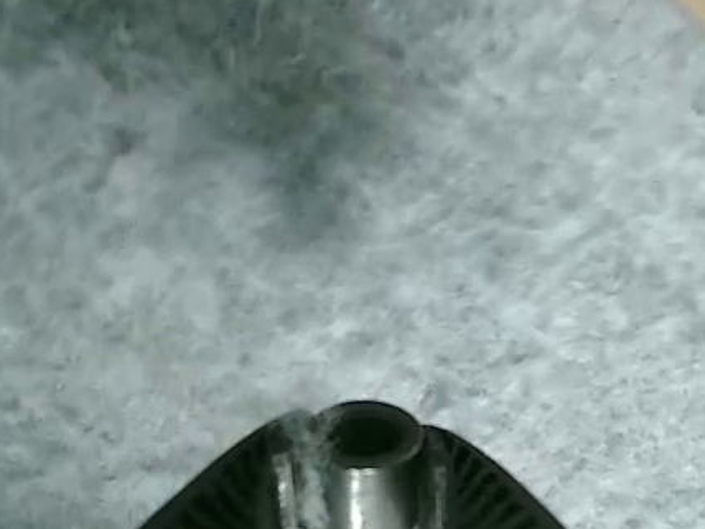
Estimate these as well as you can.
### Tell me the distance from the camera to the spot at [158, 111]. Use centimetres. Tell me briefly.
Roughly 17.7 cm.

### How far back from the lens is the spot at [22, 88] in centimetres? Tell me briefly.
I'd say 17.6 cm.

### Depth reading at the spot at [218, 81] in centimetres? Tell me briefly.
It's roughly 17.7 cm from the lens.

### Can you tell how far the spot at [165, 424] is from the camera in centimetres? Tell me briefly.
19.2 cm, roughly.

### What distance is the spot at [565, 122] from the camera at in centimetres? Tell me briefly.
Estimated at 18.1 cm.

### camera to the spot at [498, 203] distance pls
Use centimetres. Tell me briefly.
Maybe 18.4 cm.

